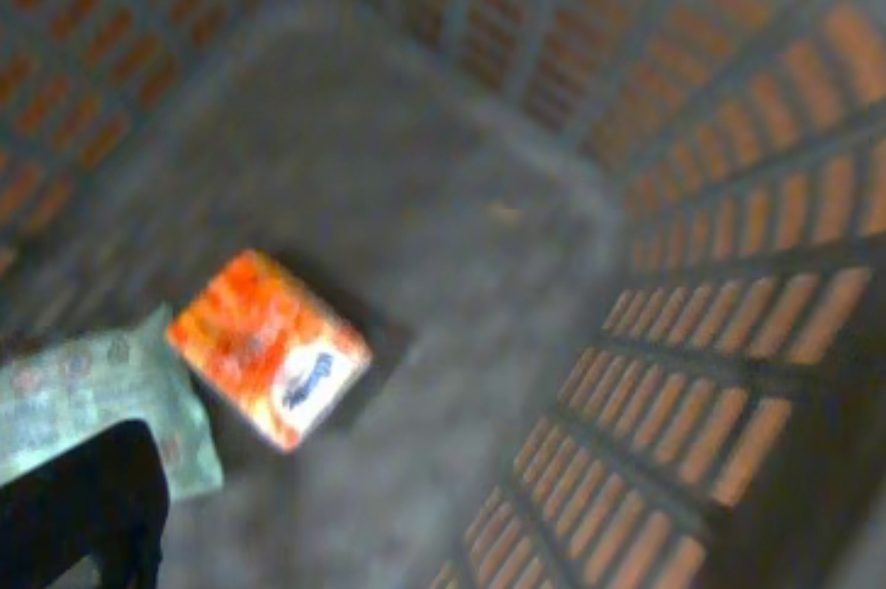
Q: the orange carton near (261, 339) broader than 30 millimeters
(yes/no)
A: Yes
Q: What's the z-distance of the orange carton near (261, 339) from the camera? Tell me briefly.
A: The depth is 336 millimeters.
